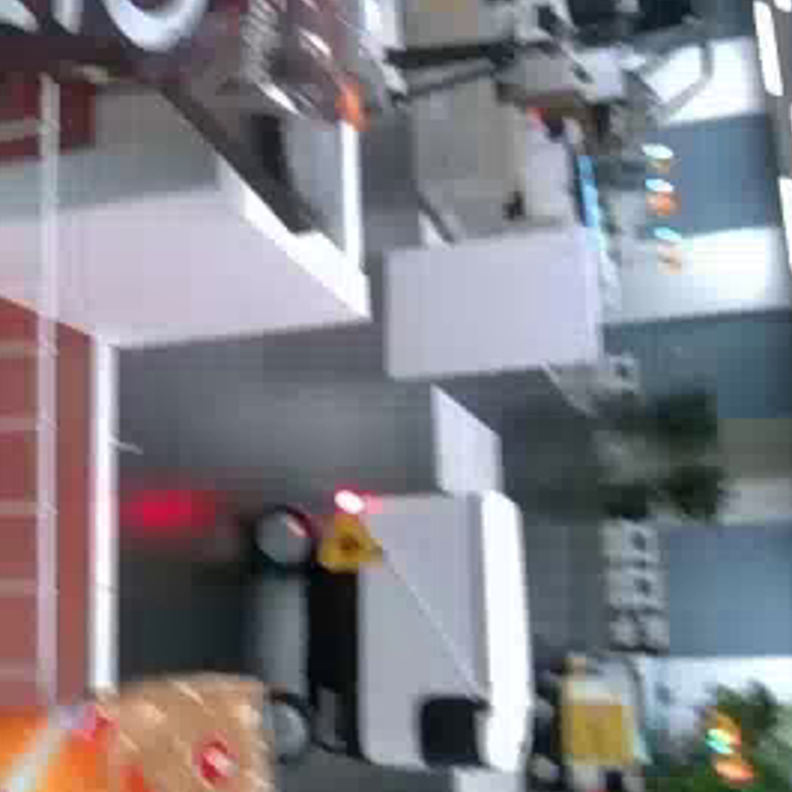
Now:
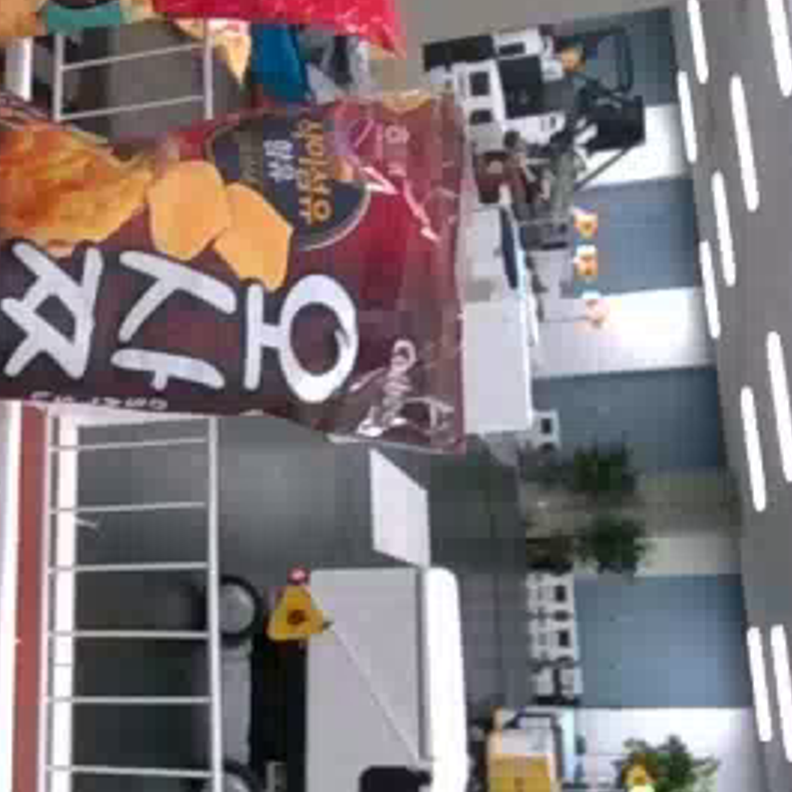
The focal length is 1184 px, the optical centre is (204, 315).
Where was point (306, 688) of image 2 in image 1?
[359, 617]
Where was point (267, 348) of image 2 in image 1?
out of view
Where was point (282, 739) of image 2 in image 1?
[335, 669]
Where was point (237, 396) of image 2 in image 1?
[55, 41]
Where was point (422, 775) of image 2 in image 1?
[480, 703]
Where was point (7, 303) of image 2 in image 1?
out of view
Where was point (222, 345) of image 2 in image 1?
out of view
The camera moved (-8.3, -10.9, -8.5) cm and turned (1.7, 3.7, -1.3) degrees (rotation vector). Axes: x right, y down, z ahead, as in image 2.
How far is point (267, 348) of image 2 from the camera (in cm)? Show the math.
Match in image 1: out of view, so can't triangulate
Depth by eye ~ 45.5 cm
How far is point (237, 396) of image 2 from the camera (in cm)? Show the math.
Match in image 1: (55, 41)
Lens distortion: small
With the camera's turn undone = (55, 41) rotated by (-1.7, -3.7, 1.3) degrees = (-16, 71)
Disparity in y = 71 - 396 = -325 px
Pixels from centre = 71 - 315 = -244 px
Depth = (focal length * move down - pixels from centre * move ahead) / disparity = (1184 * (-10.9) - (-244) * (-8.5)) / (-325) = (-12905.6 - 2074) / (-325) = -14979.6 / (-325) = 46.1 cm
